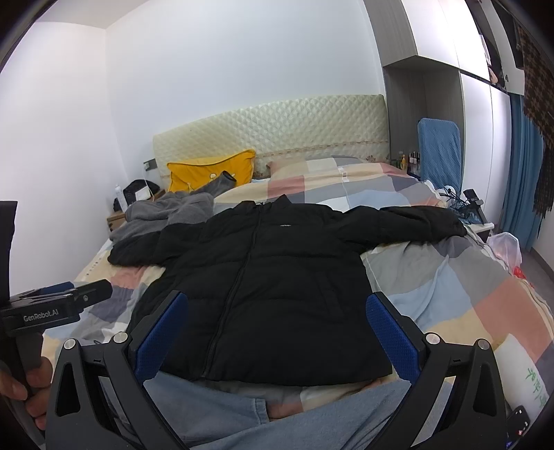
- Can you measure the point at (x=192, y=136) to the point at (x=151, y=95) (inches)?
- 23.3 in.
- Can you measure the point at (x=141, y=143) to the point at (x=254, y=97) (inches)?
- 40.5 in.
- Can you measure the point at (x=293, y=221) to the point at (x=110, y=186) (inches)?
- 65.1 in.
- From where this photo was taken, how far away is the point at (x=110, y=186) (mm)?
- 1384 mm.
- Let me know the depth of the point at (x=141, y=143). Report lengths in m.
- 1.445 m.
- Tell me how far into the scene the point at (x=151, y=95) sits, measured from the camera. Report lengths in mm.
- 1242 mm.
